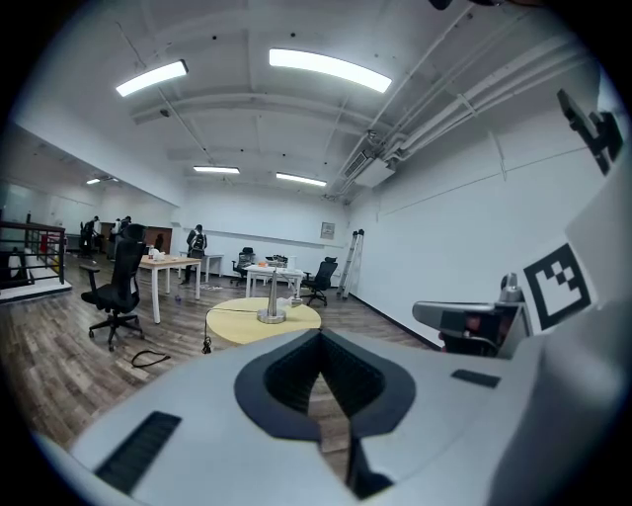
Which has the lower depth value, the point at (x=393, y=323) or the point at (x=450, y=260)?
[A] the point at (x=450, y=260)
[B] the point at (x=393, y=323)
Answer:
[A]
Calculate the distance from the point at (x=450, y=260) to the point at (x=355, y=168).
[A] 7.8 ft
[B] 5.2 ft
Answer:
[A]
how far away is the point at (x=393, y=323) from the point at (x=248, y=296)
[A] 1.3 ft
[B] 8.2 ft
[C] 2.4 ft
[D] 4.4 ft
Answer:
[B]
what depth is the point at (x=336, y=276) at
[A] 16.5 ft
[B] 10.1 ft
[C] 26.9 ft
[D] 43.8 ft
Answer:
[A]
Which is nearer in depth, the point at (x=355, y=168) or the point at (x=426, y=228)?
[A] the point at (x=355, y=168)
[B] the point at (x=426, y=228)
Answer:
[B]
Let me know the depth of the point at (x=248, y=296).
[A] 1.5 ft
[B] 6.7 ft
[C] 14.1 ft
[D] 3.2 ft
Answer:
[B]
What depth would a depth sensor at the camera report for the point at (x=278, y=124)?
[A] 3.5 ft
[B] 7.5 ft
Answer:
[B]
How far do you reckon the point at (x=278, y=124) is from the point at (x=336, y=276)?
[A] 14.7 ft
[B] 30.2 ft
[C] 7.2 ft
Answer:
[A]
